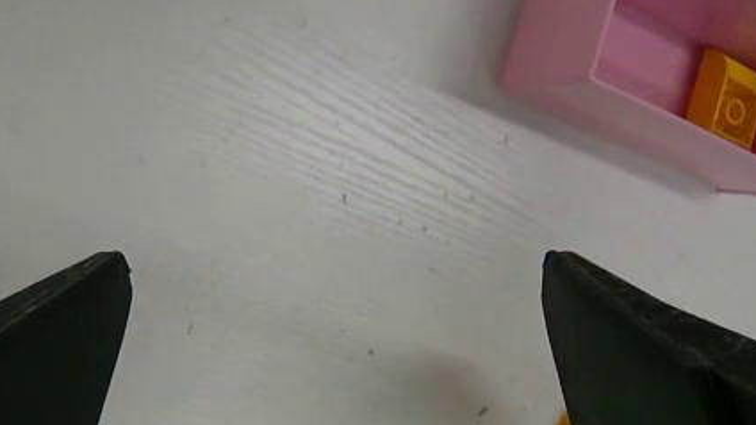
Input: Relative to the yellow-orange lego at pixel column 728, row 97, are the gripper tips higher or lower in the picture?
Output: lower
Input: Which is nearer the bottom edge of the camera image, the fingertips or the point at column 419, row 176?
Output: the fingertips
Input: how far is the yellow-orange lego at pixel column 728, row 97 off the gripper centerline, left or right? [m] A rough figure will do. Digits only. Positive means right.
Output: 0.21
